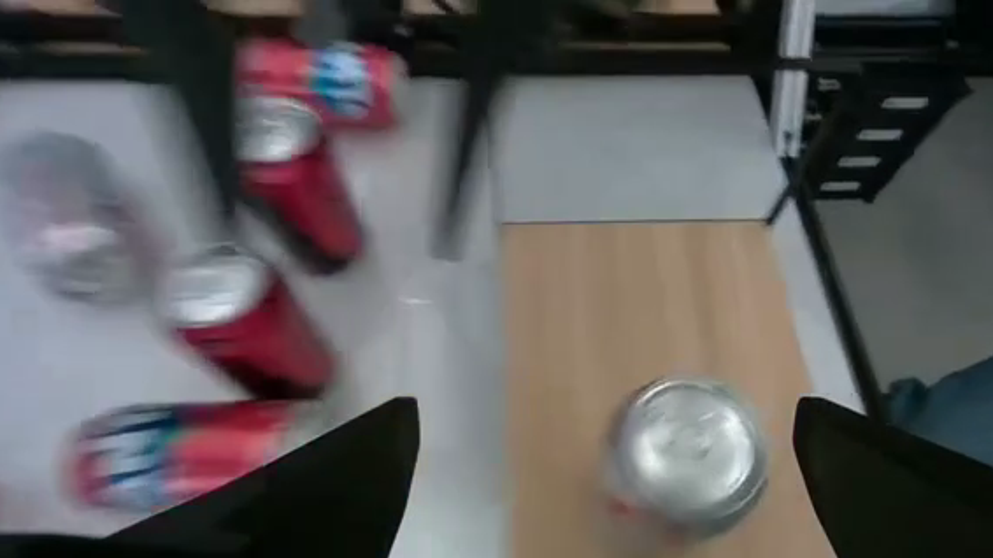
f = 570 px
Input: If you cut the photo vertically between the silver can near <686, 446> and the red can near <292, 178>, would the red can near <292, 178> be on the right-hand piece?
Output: no
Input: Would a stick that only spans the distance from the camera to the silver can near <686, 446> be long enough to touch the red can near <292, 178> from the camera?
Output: no
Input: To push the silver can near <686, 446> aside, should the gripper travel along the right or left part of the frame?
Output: right
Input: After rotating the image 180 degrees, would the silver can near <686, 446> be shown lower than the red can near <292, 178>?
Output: no
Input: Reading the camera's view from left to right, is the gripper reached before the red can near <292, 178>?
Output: no
